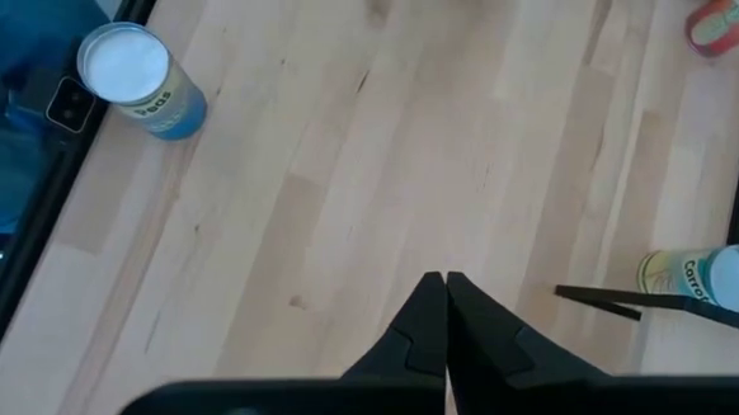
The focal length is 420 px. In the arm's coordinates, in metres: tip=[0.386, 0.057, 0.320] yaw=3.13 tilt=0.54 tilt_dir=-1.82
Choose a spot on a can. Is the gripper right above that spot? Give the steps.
Can: pixel (131, 71)
Going straight down, the gripper lands at: (371, 296)
Gap right in the picture ≈ -0.204 m
Gap up in the picture ≈ 0.180 m
Picture right, in the arm's axes = (cos(yaw), sin(yaw)) = (cos(3.13), sin(3.13)) = (-1.000, 0.012)
Picture up, in the arm's axes = (-sin(yaw), cos(yaw)) = (-0.012, -1.000)
Move = gap right * picture right + gap up * picture up = -0.204 * (-1.000, 0.012) + 0.180 * (-0.012, -1.000) = (0.202, -0.182) m
New position = tip + move = (0.386, 0.057) + (0.202, -0.182) = (0.588, -0.125) m
Distance to move = sqrt(0.202^2 + (-0.182)^2) = 0.272 m
Lined up (within 0.02 m)? 0.272 >= 0.02, so no
